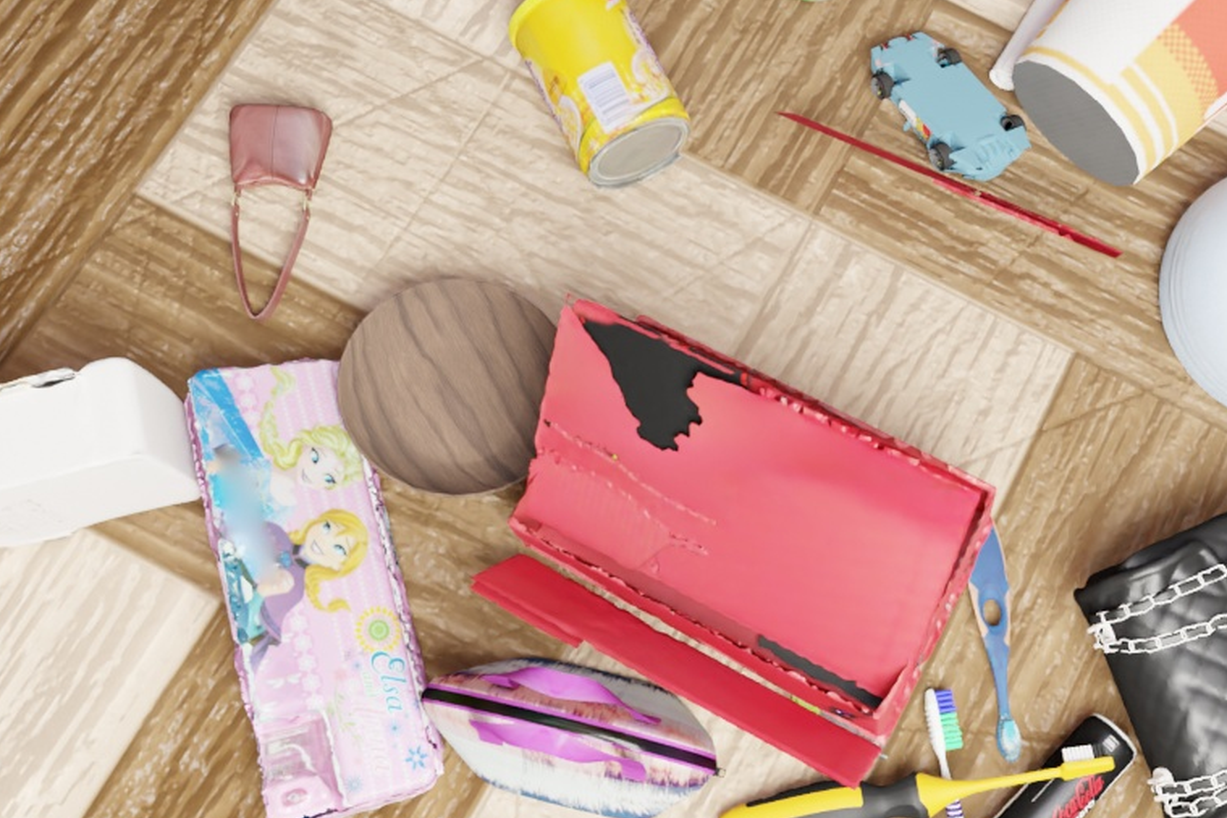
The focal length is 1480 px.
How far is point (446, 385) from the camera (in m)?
0.757
